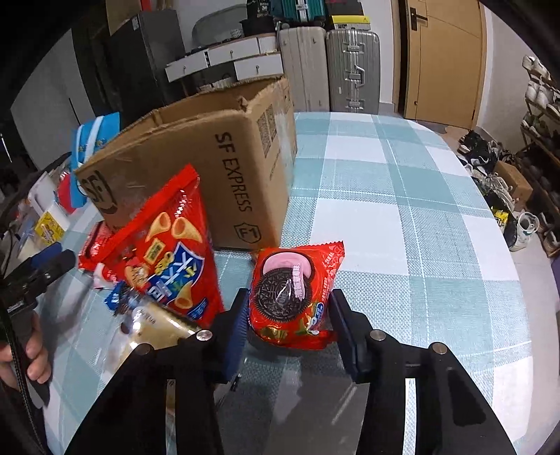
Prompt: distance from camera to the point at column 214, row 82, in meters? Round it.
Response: 1.39 m

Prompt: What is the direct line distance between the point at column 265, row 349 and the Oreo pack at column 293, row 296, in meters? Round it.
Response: 0.05 m

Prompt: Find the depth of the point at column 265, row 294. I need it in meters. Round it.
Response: 0.11 m

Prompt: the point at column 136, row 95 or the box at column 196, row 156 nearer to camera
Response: The box at column 196, row 156

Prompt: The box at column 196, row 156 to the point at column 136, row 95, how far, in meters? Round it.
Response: 2.47 m

